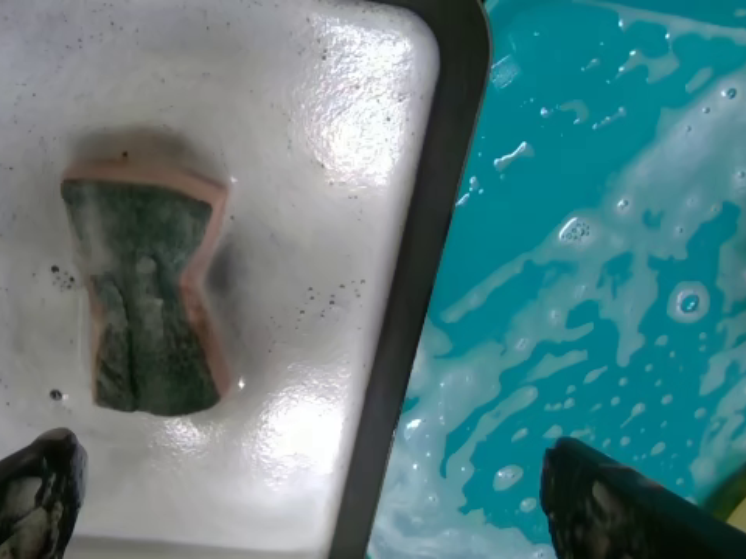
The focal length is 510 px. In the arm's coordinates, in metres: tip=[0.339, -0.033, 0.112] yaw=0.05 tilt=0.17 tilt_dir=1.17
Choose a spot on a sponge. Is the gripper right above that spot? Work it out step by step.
Sponge: pixel (145, 208)
Going straight down, the gripper lands at: (292, 282)
Gap right in the image: about -0.049 m
Gap up in the image: about 0.034 m
Image right, in the arm's axes = (cos(yaw), sin(yaw)) = (cos(0.05), sin(0.05)) = (0.999, 0.050)
Image up, in the arm's axes = (-sin(yaw), cos(yaw)) = (-0.050, 0.999)
Move = gap right * image right + gap up * image up = -0.049 * (0.999, 0.050) + 0.034 * (-0.050, 0.999) = (-0.051, 0.032) m
Goal = tip + move = (0.339, -0.033) + (-0.051, 0.032) = (0.288, -0.001) m
Distance to move = sqrt((-0.051)^2 + 0.032^2) = 0.060 m
Lined up (within 0.02 m)? 0.060 >= 0.02, so no
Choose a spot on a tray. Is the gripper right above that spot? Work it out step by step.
Tray: pixel (310, 98)
Going straight down, the gripper lands at: (292, 282)
Gap right in the image: about 0.006 m
Gap up in the image: about 0.069 m
Image right, in the arm's axes = (cos(yaw), sin(yaw)) = (cos(0.05), sin(0.05)) = (0.999, 0.050)
Image up, in the arm's axes = (-sin(yaw), cos(yaw)) = (-0.050, 0.999)
Move = gap right * image right + gap up * image up = 0.006 * (0.999, 0.050) + 0.069 * (-0.050, 0.999) = (0.003, 0.069) m
Goal = tip + move = (0.339, -0.033) + (0.003, 0.069) = (0.342, 0.036) m
Distance to move = sqrt(0.003^2 + 0.069^2) = 0.069 m
Lined up (within 0.02 m)? 0.069 >= 0.02, so no
